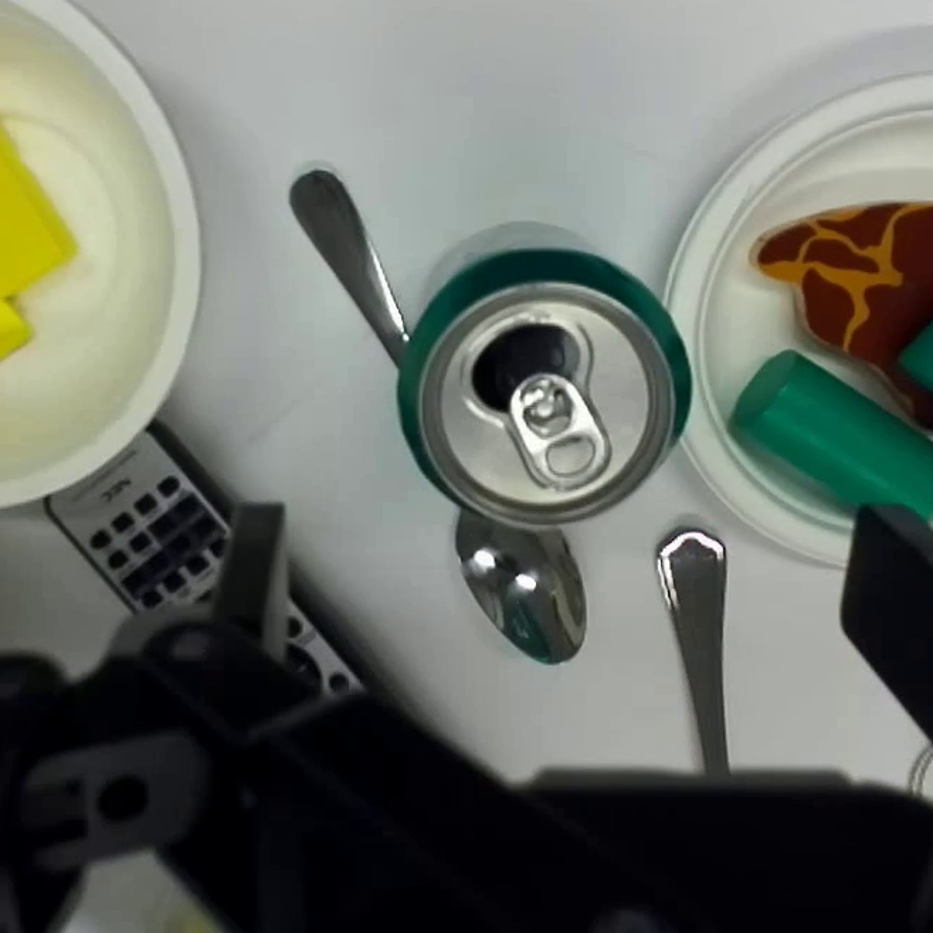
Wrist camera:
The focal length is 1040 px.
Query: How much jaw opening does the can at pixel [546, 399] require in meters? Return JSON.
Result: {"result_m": 0.065}
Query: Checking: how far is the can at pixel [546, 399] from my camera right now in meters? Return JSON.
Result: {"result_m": 0.240}
